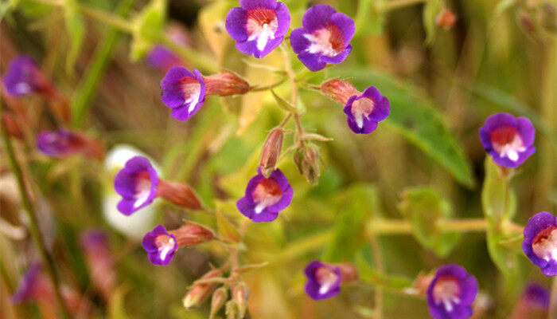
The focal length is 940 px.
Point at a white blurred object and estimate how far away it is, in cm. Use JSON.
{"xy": [113, 198], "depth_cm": 29.1}
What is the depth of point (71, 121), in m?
0.291
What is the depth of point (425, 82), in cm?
35.8
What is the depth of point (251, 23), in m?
0.201
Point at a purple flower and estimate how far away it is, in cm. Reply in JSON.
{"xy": [68, 144], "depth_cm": 27.3}
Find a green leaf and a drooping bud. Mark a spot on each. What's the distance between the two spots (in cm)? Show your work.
Green leaf: pixel (415, 120), depth ≈ 25.7 cm
Drooping bud: pixel (271, 151), depth ≈ 20.0 cm
Difference across the image ≈ 4.0 cm
Depth difference = 25.7 − 20.0 = 5.7 cm
Distance = √(difference across the image² + depth difference²) = √(4.0² + 5.7²) = 7.0 cm
